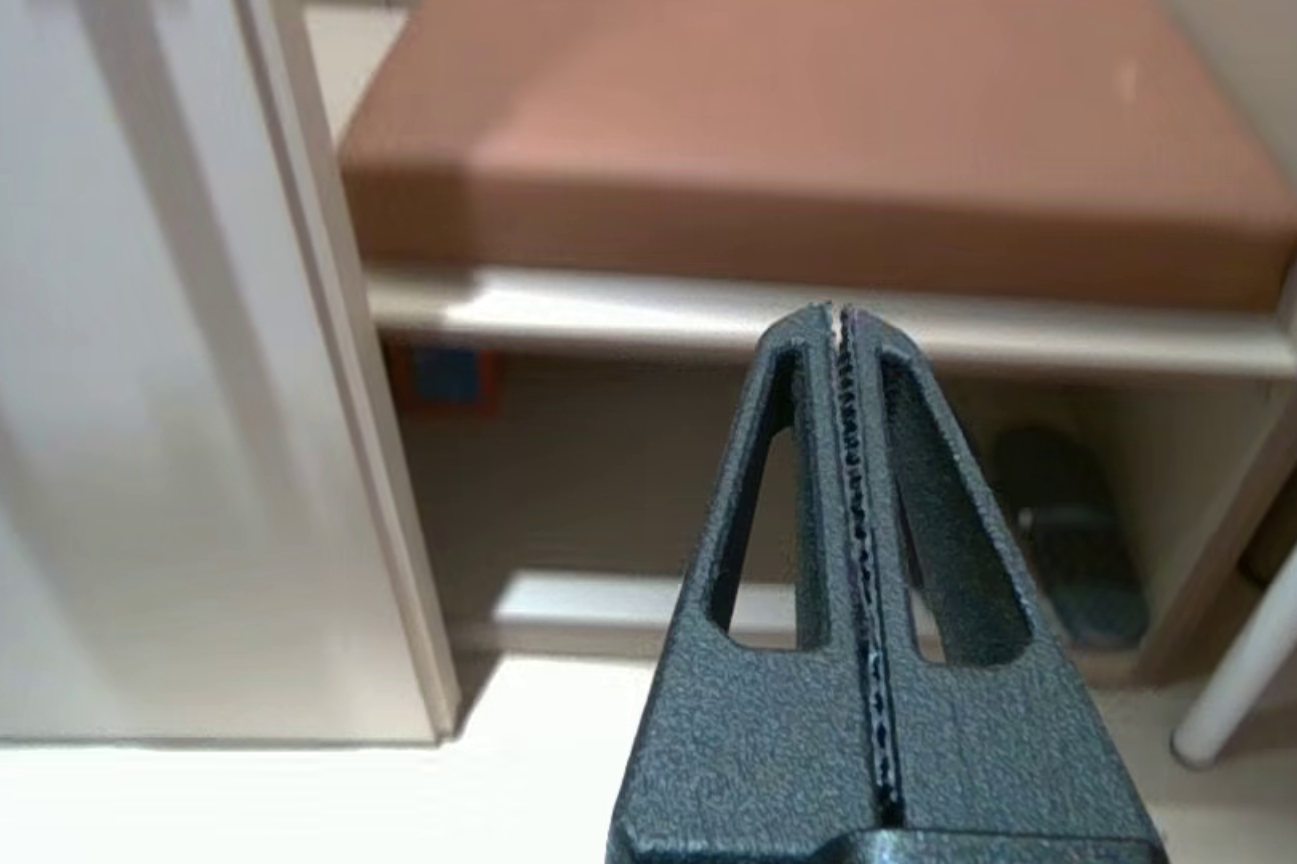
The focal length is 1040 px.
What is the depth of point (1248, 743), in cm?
97.2
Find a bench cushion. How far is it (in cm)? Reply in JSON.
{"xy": [661, 106], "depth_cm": 75.8}
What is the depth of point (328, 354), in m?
0.619
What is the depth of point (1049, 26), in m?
0.914
